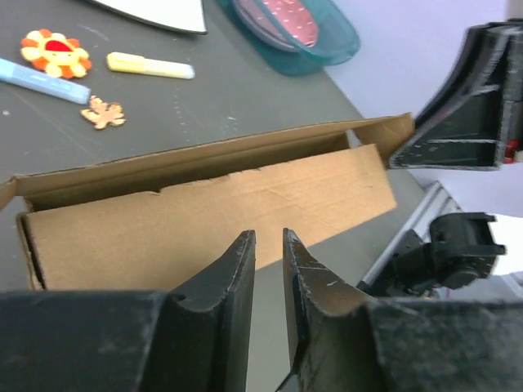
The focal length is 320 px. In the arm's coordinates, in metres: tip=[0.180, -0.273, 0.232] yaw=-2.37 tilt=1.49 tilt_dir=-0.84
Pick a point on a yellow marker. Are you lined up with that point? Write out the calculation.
Yellow marker: at (118, 61)
Where the gripper would land, going straight down: (159, 327)
Gap right in the image ≈ -0.122 m
Gap up in the image ≈ 0.310 m
Image right, in the arm's axes = (cos(yaw), sin(yaw)) = (cos(-2.37), sin(-2.37)) = (-0.717, -0.697)
Image up, in the arm's axes = (-sin(yaw), cos(yaw)) = (0.697, -0.717)
Move = gap right × image right + gap up × image up = -0.122 × (-0.717, -0.697) + 0.310 × (0.697, -0.717) = (0.304, -0.137) m
New position = tip + move = (0.180, -0.273) + (0.304, -0.137) = (0.484, -0.410) m
Distance to move = √(0.304² + (-0.137)²) = 0.333 m
Lined up (within 0.02 m)? 0.333 ≥ 0.02, so no
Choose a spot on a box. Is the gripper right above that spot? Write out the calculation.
Box: at (139, 222)
Where the gripper would land, going straight down: (159, 327)
Gap right in the image ≈ -0.055 m
Gap up in the image ≈ 0.005 m
Image right, in the arm's axes = (cos(yaw), sin(yaw)) = (cos(-2.37), sin(-2.37)) = (-0.717, -0.697)
Image up, in the arm's axes = (-sin(yaw), cos(yaw)) = (0.697, -0.717)
Move = gap right × image right + gap up × image up = -0.055 × (-0.717, -0.697) + 0.005 × (0.697, -0.717) = (0.043, 0.035) m
New position = tip + move = (0.180, -0.273) + (0.043, 0.035) = (0.223, -0.238) m
Distance to move = √(0.043² + 0.035²) = 0.055 m
Lined up (within 0.02 m)? 0.055 ≥ 0.02, so no
